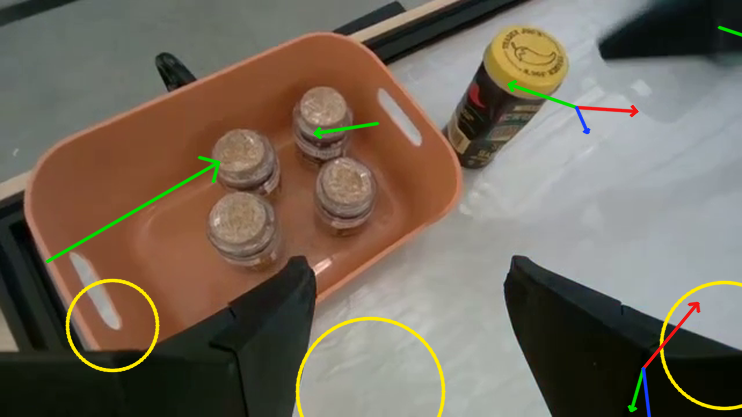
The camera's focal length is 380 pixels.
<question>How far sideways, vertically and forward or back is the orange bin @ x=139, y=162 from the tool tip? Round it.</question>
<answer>The three-part move needed to put the fingertips on the orange bin @ x=139, y=162 is 16 cm to the left, 1 cm up and 13 cm forward.</answer>
